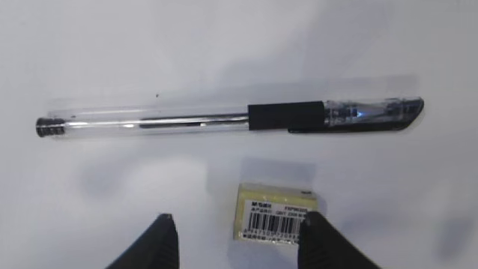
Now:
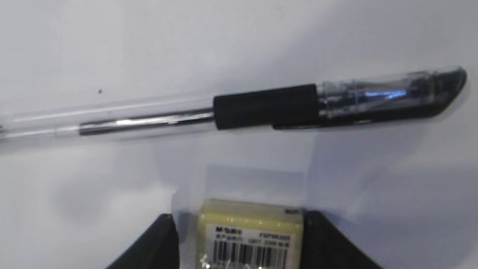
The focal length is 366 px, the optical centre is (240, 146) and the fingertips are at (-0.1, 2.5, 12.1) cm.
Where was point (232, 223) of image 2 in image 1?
[265, 199]
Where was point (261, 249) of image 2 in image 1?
[285, 219]
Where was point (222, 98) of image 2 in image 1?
[254, 106]
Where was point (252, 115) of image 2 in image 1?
[278, 120]
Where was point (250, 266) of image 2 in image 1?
[276, 232]
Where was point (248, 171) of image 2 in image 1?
[272, 163]
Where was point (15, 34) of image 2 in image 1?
[93, 42]
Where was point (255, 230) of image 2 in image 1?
[281, 204]
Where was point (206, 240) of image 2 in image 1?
[244, 212]
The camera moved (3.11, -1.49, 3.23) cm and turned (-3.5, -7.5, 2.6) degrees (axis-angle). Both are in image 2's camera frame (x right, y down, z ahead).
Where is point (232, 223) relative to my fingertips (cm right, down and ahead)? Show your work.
Match in image 1: (265, 199)
Lens distortion: small
With the camera's turn undone = (265, 199) rotated by (3.5, 7.5, -2.6) degrees = (315, 175)
Shift in x = 315 - 232 = 83 px
Pixels from centre = 315 - 240 = 75 px
Depth = (focal length · move right - pixels from centre · move ahead) / shift = (366 · 3.11 - 75 · 3.23) / 83 = (1138.26 - 242.25) / 83 = 896.01 / 83 = 10.8 cm
Right of the camera = (x - centre x) · depth / focal length = (232 - 240) · 10.8 / 366 = -0.2 cm
Down from the camera = (y - centre y) · depth / focal length = (223 - 146) · 10.8 / 366 = 2.3 cm
Offset = (right, down, depth) - fingertips = (-0.2, 2.3, 10.8) - (-0.1, 2.5, 12.1) = (-0.1, -0.2, -1.3) cm
Between the fingers? yes
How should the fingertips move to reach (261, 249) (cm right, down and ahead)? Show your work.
Match in image 1: (285, 219)
Lens distortion: small
With the camera's turn undone = (285, 219) rotated by (3.5, 7.5, -2.6) degrees = (337, 194)
Shift in x = 337 - 261 = 76 px
Pixels from centre = 337 - 240 = 97 px
Depth = (focal length · move right - pixels from centre · move ahead) / shift = (366 · 3.11 - 97 · 3.23) / 76 = (1138.26 - 313.31) / 76 = 824.95 / 76 = 10.9 cm
Right of the camera = (x - centre x) · depth / focal length = (261 - 240) · 10.9 / 366 = 0.6 cm
Down from the camera = (y - centre y) · depth / focal length = (249 - 146) · 10.9 / 366 = 3.1 cm
Offset = (right, down, depth) - fingertips = (0.6, 3.1, 10.9) - (-0.1, 2.5, 12.1) = (0.7, 0.6, -1.2) cm
Between the fingers? yes
